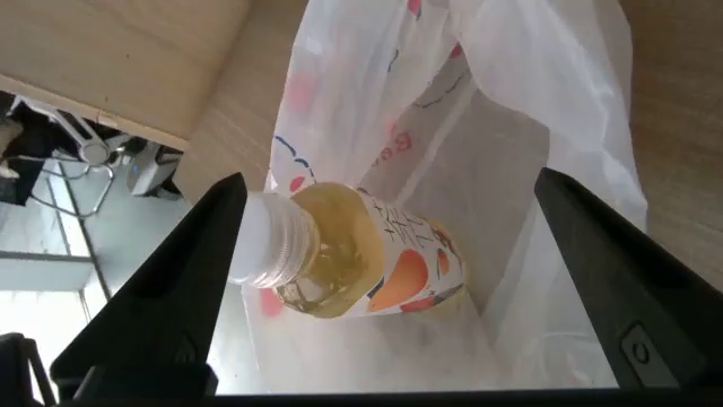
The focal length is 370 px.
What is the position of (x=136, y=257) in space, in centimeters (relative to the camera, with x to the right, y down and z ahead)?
(-117.0, 28.6, 191.7)

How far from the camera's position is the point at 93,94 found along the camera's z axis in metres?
0.460

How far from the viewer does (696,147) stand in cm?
16.9

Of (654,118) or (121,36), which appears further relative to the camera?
(121,36)

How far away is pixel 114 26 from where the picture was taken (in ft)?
1.421

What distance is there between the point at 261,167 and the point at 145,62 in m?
0.259

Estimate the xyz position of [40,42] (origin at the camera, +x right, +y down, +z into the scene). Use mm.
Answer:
(-354, -178, 405)

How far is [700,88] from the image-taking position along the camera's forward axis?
173mm

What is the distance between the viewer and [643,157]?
0.180 m

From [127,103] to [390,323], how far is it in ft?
1.521

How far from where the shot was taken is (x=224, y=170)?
0.398 metres

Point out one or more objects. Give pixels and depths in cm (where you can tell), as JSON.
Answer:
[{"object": "bottle", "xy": [351, 254], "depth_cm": 16.2}, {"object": "bag", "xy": [510, 113]}]

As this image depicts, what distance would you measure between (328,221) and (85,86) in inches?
18.02

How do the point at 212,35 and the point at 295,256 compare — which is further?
the point at 212,35

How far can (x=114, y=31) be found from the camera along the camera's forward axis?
0.435 meters

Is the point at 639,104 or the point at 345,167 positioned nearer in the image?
the point at 639,104

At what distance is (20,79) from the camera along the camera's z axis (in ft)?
1.356

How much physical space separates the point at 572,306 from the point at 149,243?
2069 mm
